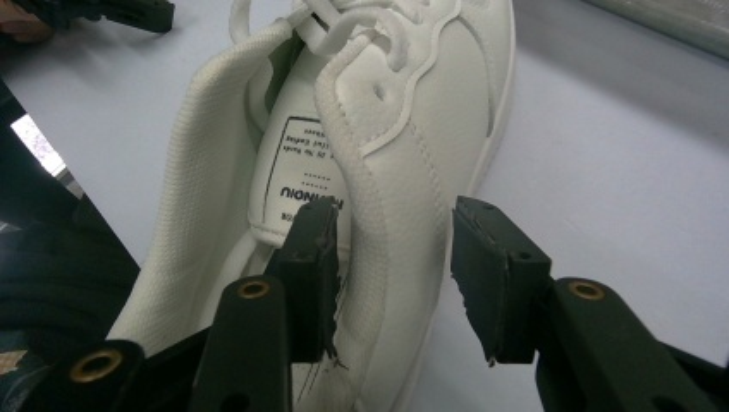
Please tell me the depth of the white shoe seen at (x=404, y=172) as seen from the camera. The distance between the lens and the white shoe seen at (x=404, y=172) is 110 mm.
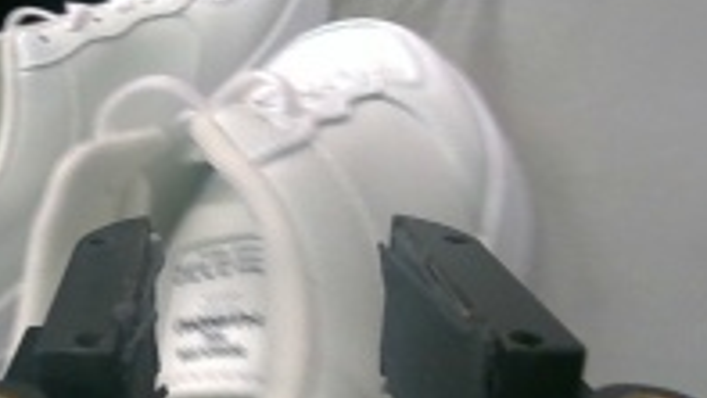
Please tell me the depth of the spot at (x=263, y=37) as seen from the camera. The distance between the lens and the spot at (x=263, y=37) is 355 mm.
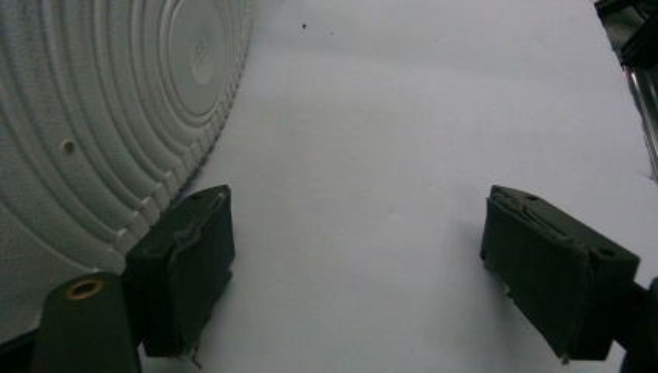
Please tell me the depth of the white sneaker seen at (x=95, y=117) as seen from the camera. The distance between the lens and the white sneaker seen at (x=95, y=117) is 69 mm.
